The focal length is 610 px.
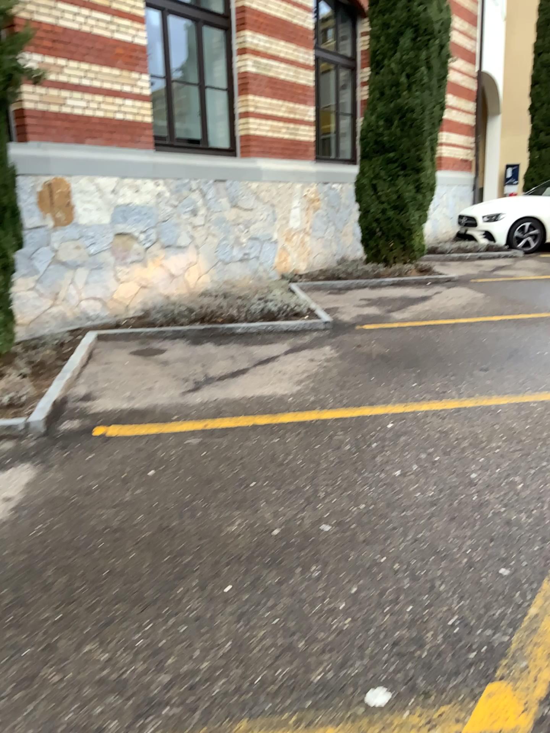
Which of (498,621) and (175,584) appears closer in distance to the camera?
(498,621)

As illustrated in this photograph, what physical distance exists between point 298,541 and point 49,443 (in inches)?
68.7

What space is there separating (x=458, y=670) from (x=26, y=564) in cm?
162

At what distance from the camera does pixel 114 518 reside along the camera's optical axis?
2.69m

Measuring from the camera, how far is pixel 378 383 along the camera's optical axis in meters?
4.35

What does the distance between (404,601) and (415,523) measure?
519 millimetres

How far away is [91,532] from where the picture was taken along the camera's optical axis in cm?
258

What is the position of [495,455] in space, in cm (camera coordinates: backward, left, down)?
(-314, -114, 50)

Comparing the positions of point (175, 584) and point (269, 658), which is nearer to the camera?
point (269, 658)

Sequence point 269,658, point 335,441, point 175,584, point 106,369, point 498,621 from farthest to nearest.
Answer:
1. point 106,369
2. point 335,441
3. point 175,584
4. point 498,621
5. point 269,658

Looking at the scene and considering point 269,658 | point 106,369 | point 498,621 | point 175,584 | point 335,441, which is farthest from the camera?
point 106,369

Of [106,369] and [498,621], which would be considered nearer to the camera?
[498,621]

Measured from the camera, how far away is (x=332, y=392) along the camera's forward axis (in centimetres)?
422

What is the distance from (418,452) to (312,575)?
3.93 feet

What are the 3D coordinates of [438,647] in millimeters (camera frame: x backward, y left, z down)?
(-1892, -510, 896)

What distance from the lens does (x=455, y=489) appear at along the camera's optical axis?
284 centimetres

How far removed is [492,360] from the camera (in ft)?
15.4

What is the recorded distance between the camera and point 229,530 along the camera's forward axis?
2.58 metres

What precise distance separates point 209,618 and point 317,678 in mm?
439

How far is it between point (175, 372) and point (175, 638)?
2890 millimetres

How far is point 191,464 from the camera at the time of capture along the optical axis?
3.23 metres

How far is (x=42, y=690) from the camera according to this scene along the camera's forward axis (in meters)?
1.77

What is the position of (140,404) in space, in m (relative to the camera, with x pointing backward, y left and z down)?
(-4.09, 0.90, 0.30)
